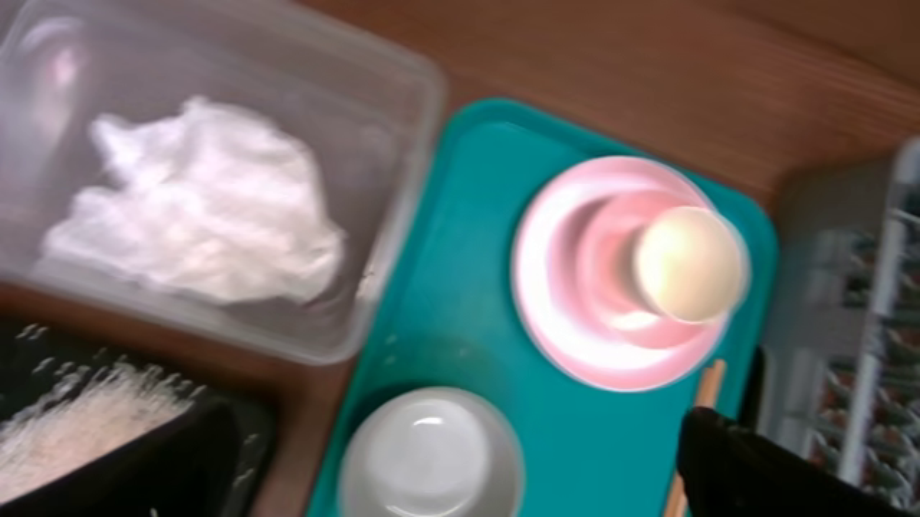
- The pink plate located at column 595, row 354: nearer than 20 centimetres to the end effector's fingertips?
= No
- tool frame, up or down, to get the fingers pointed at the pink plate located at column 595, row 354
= Down
